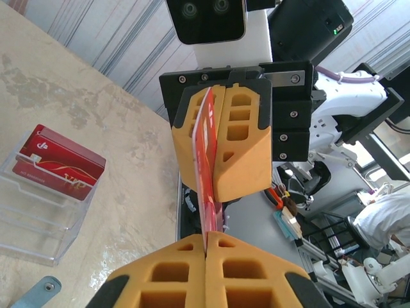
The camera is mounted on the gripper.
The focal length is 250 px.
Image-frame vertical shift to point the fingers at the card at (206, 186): up
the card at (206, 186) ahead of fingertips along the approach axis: 0.007 m
